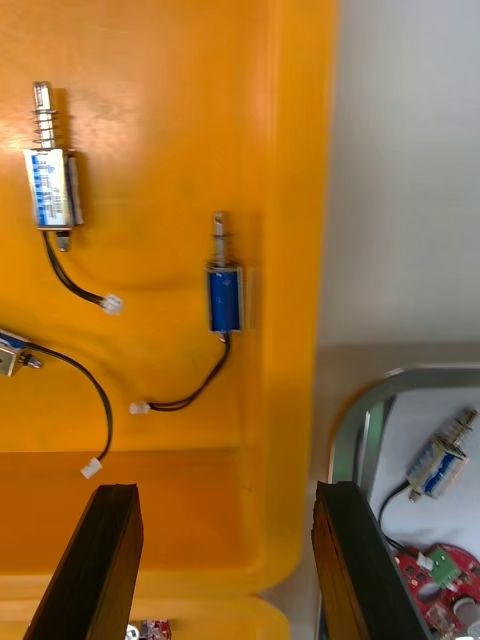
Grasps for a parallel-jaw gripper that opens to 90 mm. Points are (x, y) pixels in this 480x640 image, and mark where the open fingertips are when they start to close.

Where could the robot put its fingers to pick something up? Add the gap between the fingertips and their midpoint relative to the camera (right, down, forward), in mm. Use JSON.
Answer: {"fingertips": [[12, 206], [111, 187]], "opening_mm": 42, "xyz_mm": [-69, -46, 160]}

